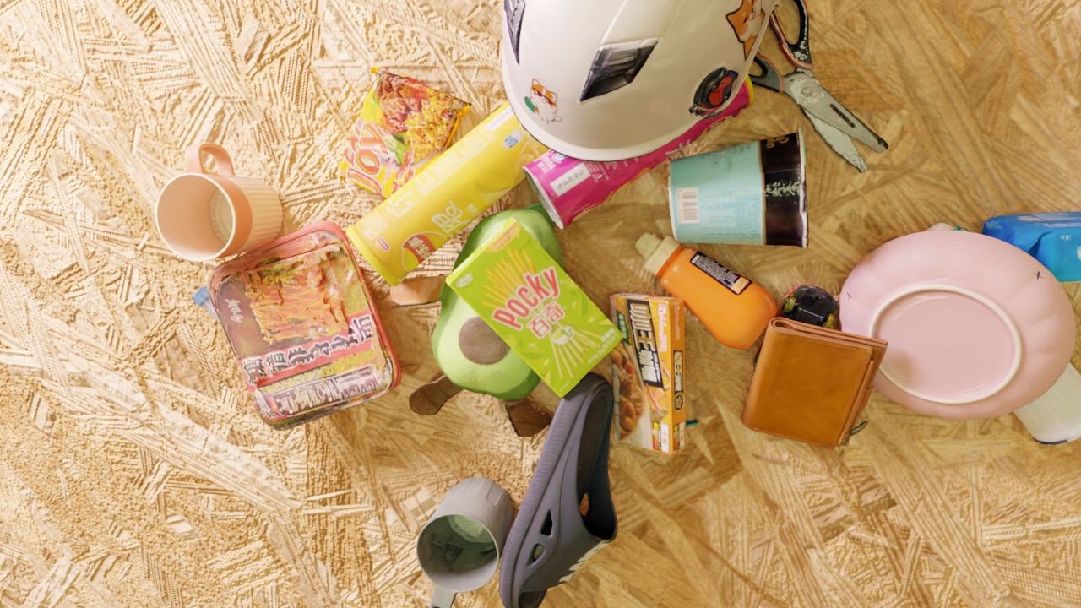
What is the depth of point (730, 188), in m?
0.664
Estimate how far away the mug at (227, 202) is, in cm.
78.3
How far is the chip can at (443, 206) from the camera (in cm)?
74.2
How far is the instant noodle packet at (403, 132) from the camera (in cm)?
78.1
